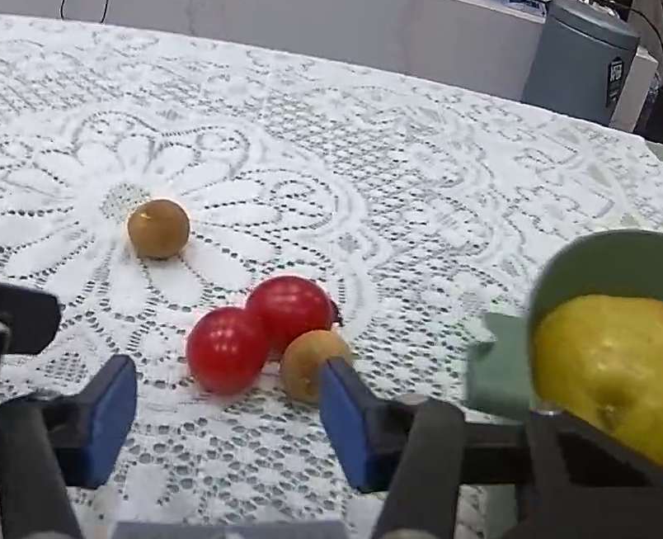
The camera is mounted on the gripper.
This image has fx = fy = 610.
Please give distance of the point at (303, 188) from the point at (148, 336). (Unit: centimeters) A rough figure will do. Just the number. 15
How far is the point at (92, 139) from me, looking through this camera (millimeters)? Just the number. 347
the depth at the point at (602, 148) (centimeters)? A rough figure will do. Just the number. 52
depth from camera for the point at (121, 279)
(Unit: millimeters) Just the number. 259
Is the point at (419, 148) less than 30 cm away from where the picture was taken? No.
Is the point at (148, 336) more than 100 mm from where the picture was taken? Yes.
